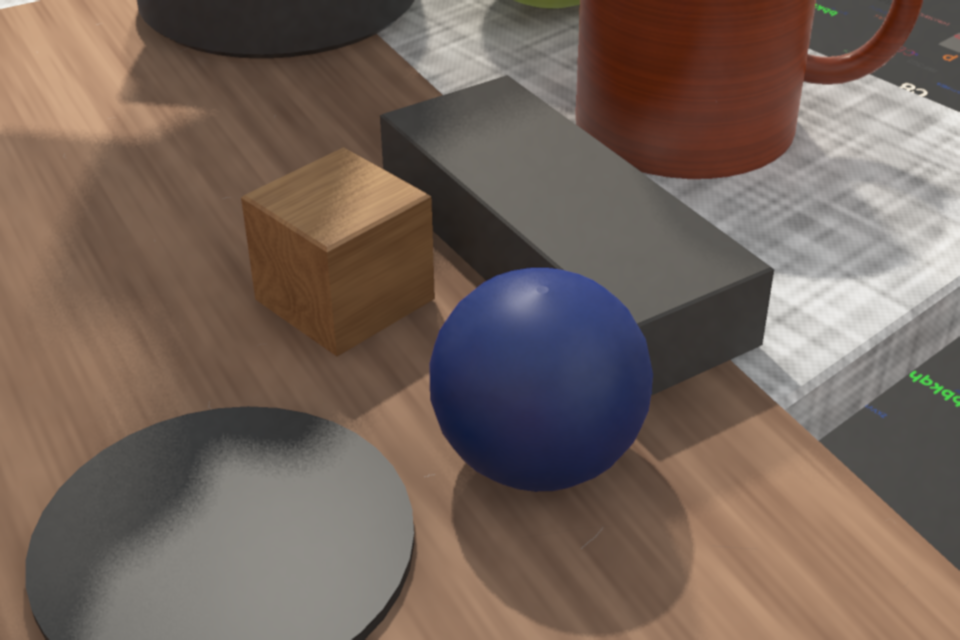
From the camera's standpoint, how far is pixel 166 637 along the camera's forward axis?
30.9 centimetres

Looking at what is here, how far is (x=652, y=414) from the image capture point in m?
0.373

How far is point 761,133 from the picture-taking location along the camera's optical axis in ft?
1.526

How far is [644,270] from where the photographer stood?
377 mm

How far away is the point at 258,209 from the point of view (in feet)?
1.270

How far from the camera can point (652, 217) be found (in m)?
0.398

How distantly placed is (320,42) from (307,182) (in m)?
0.160

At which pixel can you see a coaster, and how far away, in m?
(224, 534), 0.334 m

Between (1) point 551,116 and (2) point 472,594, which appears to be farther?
(1) point 551,116

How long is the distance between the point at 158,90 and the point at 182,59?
26mm

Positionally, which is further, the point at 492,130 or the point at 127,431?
the point at 492,130

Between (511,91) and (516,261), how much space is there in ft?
0.279

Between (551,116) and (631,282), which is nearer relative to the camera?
(631,282)

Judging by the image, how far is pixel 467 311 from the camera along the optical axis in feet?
1.079

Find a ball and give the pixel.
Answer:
[540,379]

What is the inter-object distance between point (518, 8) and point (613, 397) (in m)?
0.301

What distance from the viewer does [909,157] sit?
0.480 m

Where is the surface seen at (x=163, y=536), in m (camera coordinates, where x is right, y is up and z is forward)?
(-0.079, -0.054, 0.334)

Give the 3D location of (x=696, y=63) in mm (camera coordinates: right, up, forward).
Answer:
(71, 84, 442)
